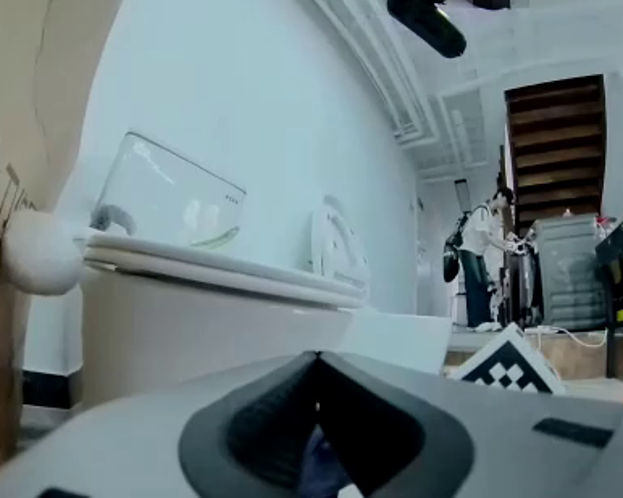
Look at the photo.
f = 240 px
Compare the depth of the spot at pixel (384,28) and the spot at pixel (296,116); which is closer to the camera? The spot at pixel (296,116).
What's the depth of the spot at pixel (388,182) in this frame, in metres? 2.29 m.
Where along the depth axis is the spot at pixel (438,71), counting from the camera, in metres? 2.02 m.
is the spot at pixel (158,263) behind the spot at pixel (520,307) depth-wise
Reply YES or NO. NO.
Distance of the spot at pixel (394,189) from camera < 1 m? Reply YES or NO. NO.
